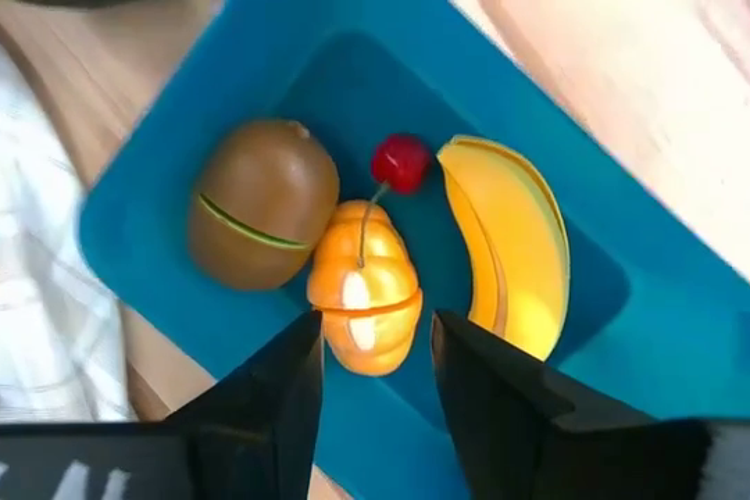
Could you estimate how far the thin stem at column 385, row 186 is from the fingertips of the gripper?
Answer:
around 83 mm
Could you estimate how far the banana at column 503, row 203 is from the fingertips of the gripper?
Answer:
around 73 mm
